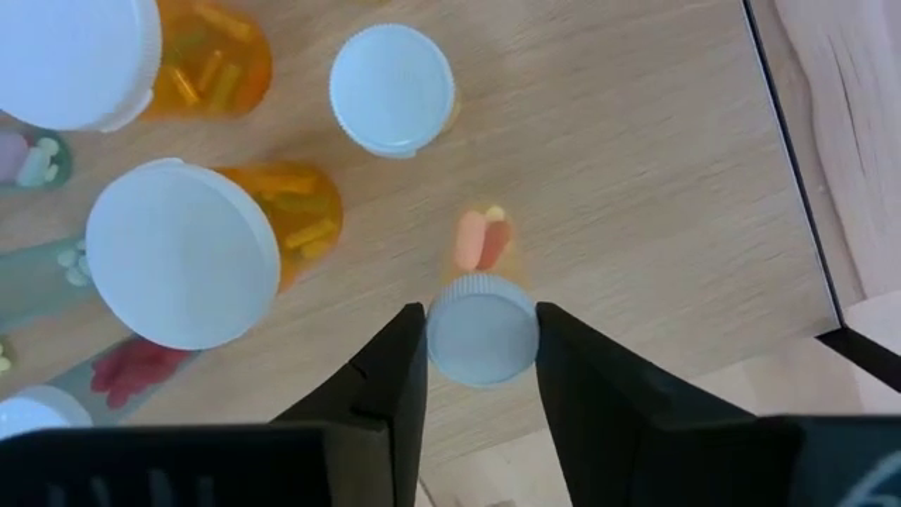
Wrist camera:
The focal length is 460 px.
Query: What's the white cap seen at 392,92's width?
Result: approximately 2.6 cm
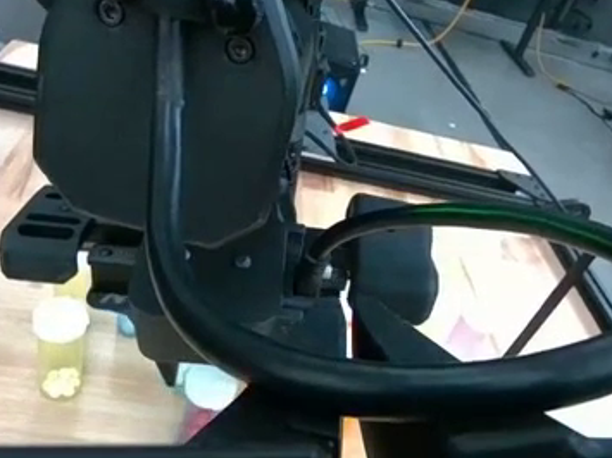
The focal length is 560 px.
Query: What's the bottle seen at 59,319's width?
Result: approximately 2.4 cm
